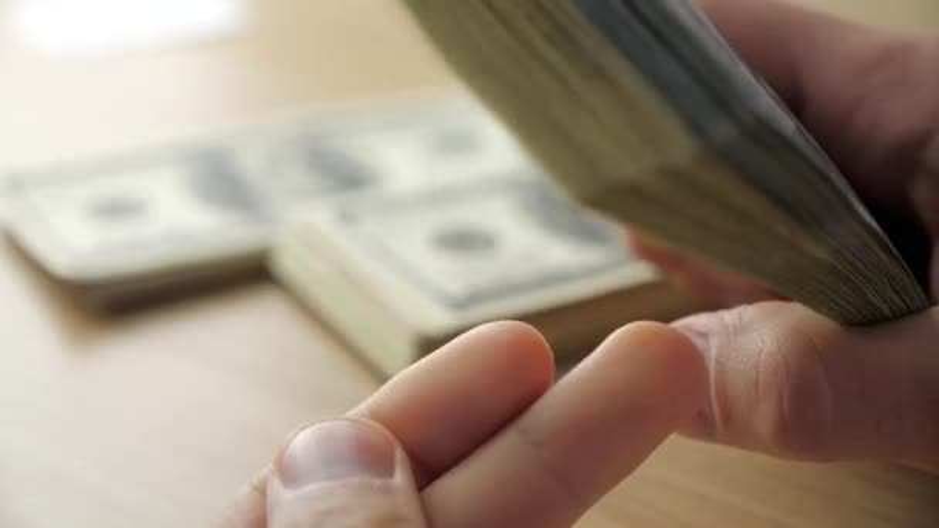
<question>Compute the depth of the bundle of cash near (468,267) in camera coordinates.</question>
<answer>0.504 metres</answer>
